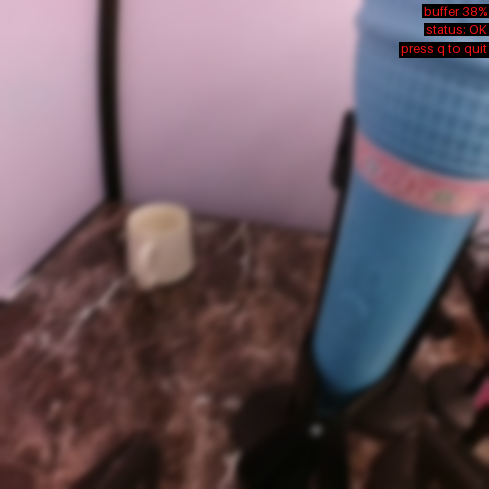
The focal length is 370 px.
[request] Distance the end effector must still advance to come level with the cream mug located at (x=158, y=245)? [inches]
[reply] About 14.7 in
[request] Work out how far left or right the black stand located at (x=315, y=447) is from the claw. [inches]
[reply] Right 0.4 in
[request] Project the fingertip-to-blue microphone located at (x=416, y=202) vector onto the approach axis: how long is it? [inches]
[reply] About 0.6 in
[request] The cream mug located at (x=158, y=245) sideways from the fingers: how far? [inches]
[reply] Left 6.5 in
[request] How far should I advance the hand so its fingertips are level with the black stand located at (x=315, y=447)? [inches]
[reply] About 0.7 in
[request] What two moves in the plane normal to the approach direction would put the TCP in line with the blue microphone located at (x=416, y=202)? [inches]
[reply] Right 1.1 in, up 2.6 in
